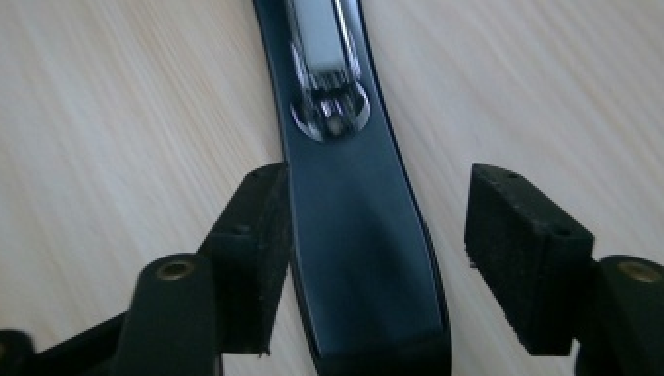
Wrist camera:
> How far off is the surface at <102, 253> from whoever took this picture, in cm? Round it.
Roughly 16 cm.
> How far off is the surface at <437, 265> from whoever took this picture, in cm? Round it.
Roughly 15 cm.
> How far off is the surface at <547, 75> from whoever took this picture, in cm? Round it.
Roughly 17 cm.
> How far off is the surface at <394, 100> from whoever took this picture, in cm? Round it.
Roughly 17 cm.
